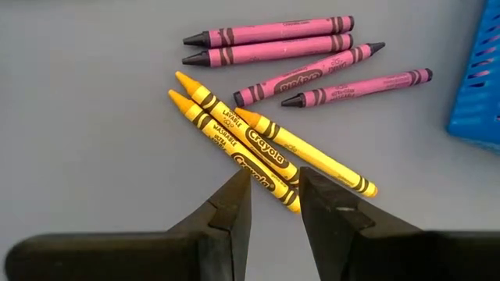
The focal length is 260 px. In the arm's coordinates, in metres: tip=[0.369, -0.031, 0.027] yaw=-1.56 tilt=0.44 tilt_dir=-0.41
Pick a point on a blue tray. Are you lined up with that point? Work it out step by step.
Blue tray: pixel (474, 120)
Going straight down, the gripper lands at: (259, 176)
Gap right in the image: about 0.116 m
Gap up in the image: about 0.030 m
Image right, in the arm's axes = (cos(yaw), sin(yaw)) = (cos(-1.56), sin(-1.56)) = (0.011, -1.000)
Image up, in the arm's axes = (-sin(yaw), cos(yaw)) = (1.000, 0.011)
Move = gap right * image right + gap up * image up = 0.116 * (0.011, -1.000) + 0.030 * (1.000, 0.011) = (0.031, -0.116) m
Target = tip + move = (0.369, -0.031) + (0.031, -0.116) = (0.400, -0.147) m
Length of the move = sqrt(0.031^2 + (-0.116)^2) = 0.120 m
Lined up (within 0.02 m)? 0.120 >= 0.02, so no
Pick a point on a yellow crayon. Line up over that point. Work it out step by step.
Yellow crayon: pixel (264, 126)
Going straight down, the gripper lands at: (259, 176)
Gap right in the image: about 0.002 m
Gap up in the image: about 0.026 m
Image right, in the arm's axes = (cos(yaw), sin(yaw)) = (cos(-1.56), sin(-1.56)) = (0.011, -1.000)
Image up, in the arm's axes = (-sin(yaw), cos(yaw)) = (1.000, 0.011)
Move = gap right * image right + gap up * image up = 0.002 * (0.011, -1.000) + 0.026 * (1.000, 0.011) = (0.026, -0.002) m
Target = tip + move = (0.369, -0.031) + (0.026, -0.002) = (0.395, -0.033) m
Length of the move = sqrt(0.026^2 + (-0.002)^2) = 0.026 m
Lined up already (within 0.02 m)? 0.026 >= 0.02, so no
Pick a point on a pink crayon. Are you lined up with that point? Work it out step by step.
Pink crayon: pixel (337, 62)
Going straight down, the gripper lands at: (259, 176)
Gap right in the image: about 0.043 m
Gap up in the image: about 0.062 m
Image right, in the arm's axes = (cos(yaw), sin(yaw)) = (cos(-1.56), sin(-1.56)) = (0.011, -1.000)
Image up, in the arm's axes = (-sin(yaw), cos(yaw)) = (1.000, 0.011)
Move = gap right * image right + gap up * image up = 0.043 * (0.011, -1.000) + 0.062 * (1.000, 0.011) = (0.062, -0.042) m
Target = tip + move = (0.369, -0.031) + (0.062, -0.042) = (0.431, -0.073) m
Length of the move = sqrt(0.062^2 + (-0.042)^2) = 0.075 m
Lined up (within 0.02 m)? 0.075 >= 0.02, so no
